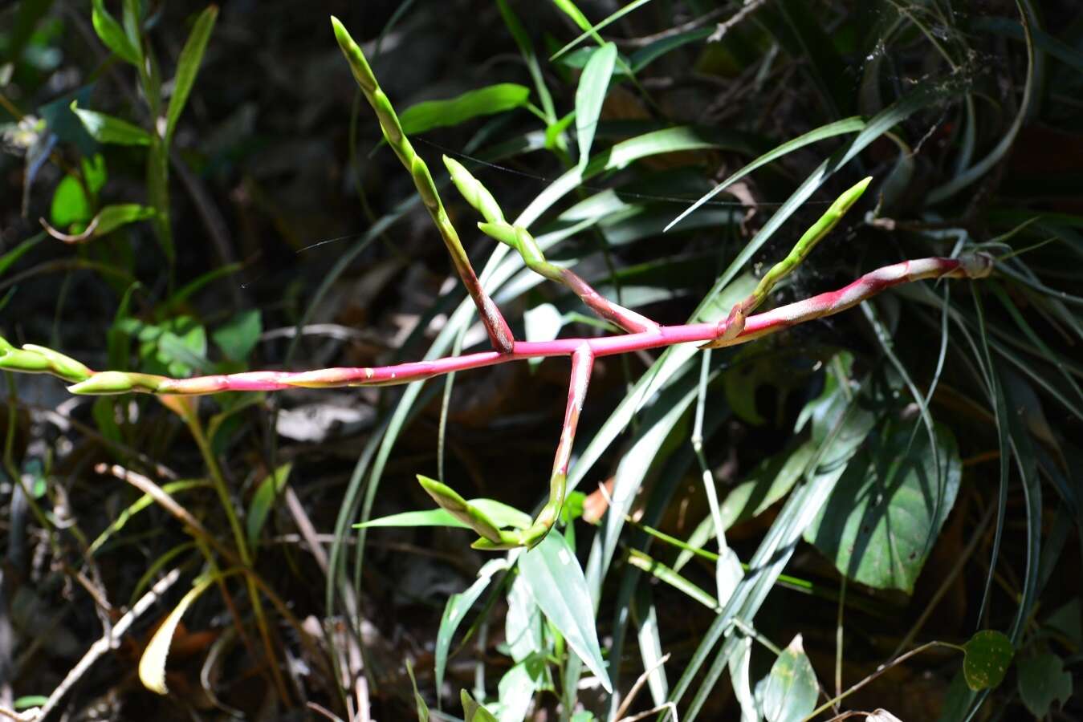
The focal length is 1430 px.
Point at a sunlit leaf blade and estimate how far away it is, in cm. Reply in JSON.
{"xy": [775, 156], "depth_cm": 62.1}
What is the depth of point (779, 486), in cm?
69.8
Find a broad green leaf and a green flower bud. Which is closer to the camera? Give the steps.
Broad green leaf: at (446, 517), depth ≈ 64.5 cm
Green flower bud: at (460, 508), depth ≈ 42.3 cm
Compare the depths: 42.3 < 64.5
Closer: green flower bud
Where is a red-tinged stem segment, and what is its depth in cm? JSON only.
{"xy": [561, 346], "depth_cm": 51.2}
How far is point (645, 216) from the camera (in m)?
0.757
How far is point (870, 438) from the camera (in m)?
0.686
